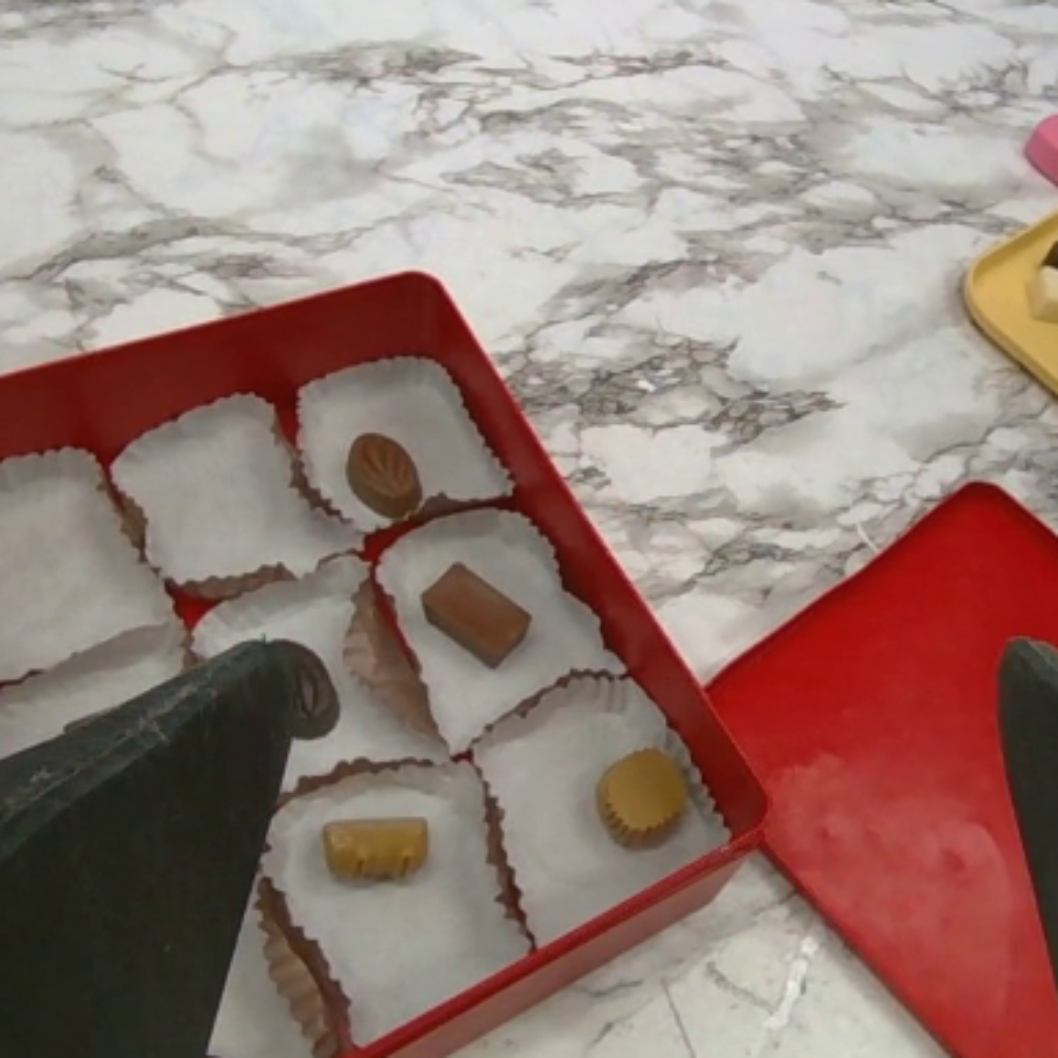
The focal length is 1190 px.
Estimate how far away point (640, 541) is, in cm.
47.9
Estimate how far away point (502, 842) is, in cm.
37.4
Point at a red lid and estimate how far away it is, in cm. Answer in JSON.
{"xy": [853, 705], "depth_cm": 45.7}
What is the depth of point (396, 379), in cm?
47.6
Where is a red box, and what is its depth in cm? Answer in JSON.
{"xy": [94, 398], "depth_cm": 41.2}
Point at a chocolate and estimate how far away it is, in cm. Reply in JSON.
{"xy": [467, 604], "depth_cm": 42.3}
